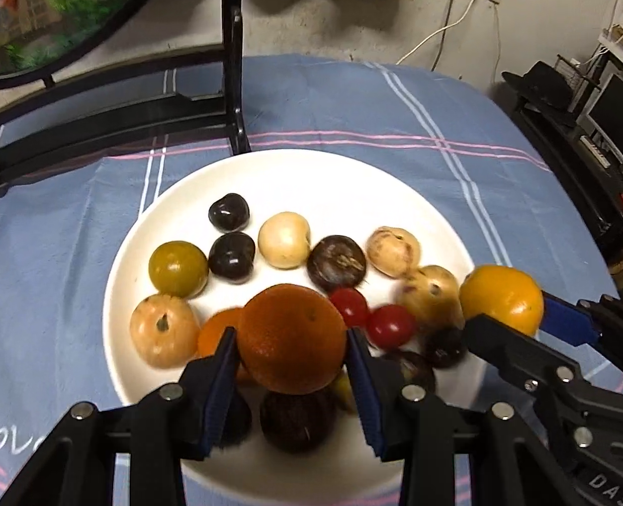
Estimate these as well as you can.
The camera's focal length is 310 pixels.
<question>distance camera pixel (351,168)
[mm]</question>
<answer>252 mm</answer>
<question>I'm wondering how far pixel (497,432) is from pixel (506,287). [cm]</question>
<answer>6.9 cm</answer>
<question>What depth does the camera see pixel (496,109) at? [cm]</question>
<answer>42.6 cm</answer>
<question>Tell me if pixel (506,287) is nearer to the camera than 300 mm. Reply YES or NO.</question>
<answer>YES</answer>
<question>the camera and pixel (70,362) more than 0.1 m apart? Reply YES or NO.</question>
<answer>YES</answer>
